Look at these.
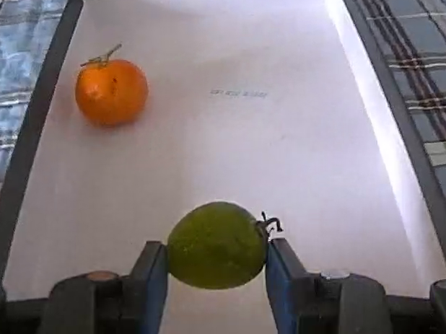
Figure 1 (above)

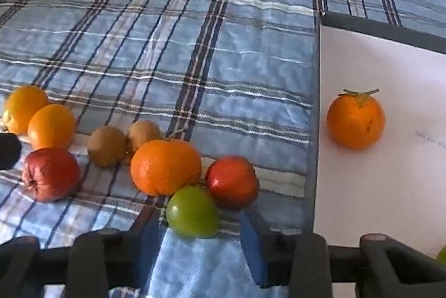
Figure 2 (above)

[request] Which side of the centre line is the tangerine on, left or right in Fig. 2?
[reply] right
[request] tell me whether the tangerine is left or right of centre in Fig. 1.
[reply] left
